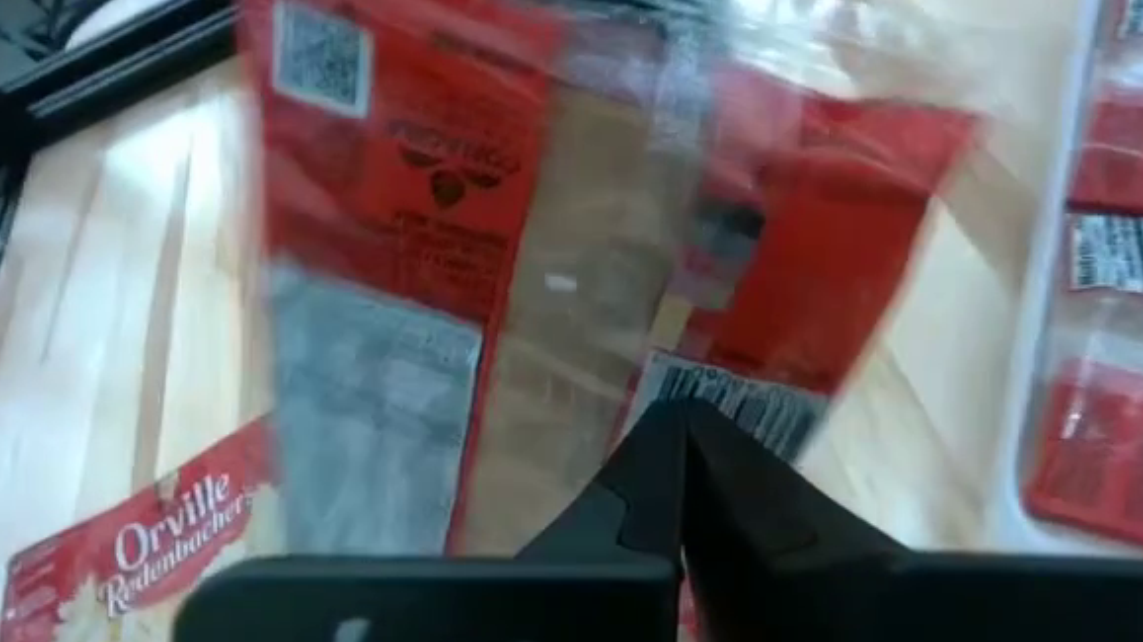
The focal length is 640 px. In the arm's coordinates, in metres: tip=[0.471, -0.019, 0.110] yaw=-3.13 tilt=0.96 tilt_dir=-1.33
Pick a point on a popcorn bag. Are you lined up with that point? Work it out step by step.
Popcorn bag: pixel (101, 583)
Where the gripper would land, going straight down: (754, 557)
Offset right in the picture ≈ -0.250 m
Offset up in the picture ≈ 0.001 m
Picture right, in the arm's axes = (cos(yaw), sin(yaw)) = (cos(-3.13), sin(-3.13)) = (-1.000, -0.012)
Picture up, in the arm's axes = (-sin(yaw), cos(yaw)) = (0.012, -1.000)
Move = offset right × picture right + offset up × picture up = -0.250 × (-1.000, -0.012) + 0.001 × (0.012, -1.000) = (0.250, 0.002) m
Target = tip + move = (0.471, -0.019) + (0.250, 0.002) = (0.721, -0.017) m
Distance to move = √(0.250² + 0.002²) = 0.250 m
Lined up (within 0.02 m)? 0.250 ≥ 0.02, so no
